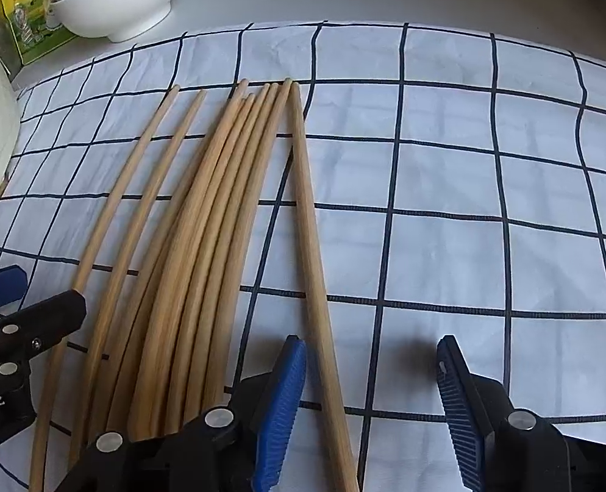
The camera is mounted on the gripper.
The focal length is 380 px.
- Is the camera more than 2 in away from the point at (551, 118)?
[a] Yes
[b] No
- a
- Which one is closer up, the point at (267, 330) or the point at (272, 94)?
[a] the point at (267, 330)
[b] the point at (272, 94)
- a
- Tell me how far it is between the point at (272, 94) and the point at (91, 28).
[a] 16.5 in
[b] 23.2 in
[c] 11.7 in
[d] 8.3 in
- d
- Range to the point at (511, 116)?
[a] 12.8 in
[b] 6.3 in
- b
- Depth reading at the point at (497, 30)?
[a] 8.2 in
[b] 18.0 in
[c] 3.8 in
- a
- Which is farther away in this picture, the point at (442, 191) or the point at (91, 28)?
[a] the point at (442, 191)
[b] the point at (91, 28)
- b
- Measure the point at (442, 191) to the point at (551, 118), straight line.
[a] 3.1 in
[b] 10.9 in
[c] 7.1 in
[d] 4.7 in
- a
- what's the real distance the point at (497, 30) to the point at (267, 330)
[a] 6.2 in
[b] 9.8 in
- b
